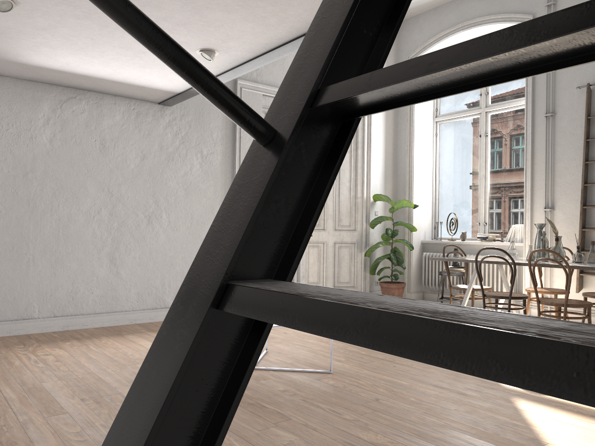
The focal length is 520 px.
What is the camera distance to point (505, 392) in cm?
336

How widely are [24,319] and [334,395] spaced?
3370 millimetres

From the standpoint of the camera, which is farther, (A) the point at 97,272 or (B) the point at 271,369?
(A) the point at 97,272

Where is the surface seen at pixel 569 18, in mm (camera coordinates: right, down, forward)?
(190, -146, 360)

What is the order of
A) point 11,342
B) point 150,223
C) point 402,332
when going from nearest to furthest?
point 402,332, point 11,342, point 150,223

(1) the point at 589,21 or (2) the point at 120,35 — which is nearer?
(1) the point at 589,21

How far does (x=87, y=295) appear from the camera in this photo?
535 centimetres

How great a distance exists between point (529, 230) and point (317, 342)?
3335mm

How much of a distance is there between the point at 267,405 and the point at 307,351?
144 cm

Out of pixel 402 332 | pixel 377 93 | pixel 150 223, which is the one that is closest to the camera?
pixel 402 332

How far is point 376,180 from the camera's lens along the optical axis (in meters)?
7.98

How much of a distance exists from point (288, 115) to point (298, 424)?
247 centimetres

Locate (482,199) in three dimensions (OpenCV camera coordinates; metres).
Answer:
(2.71, -0.41, 7.53)

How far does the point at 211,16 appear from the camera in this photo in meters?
3.45

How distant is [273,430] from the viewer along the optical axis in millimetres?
2664

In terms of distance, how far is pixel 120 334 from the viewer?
5.05m

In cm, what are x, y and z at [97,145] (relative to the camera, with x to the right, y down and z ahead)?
(-210, -86, 541)

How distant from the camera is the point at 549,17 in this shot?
37 centimetres

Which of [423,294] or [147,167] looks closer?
[147,167]

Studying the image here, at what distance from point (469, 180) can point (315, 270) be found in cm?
270

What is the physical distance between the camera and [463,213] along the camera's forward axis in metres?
7.84

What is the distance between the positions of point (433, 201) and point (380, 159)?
1094mm

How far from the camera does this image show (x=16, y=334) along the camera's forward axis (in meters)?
4.93
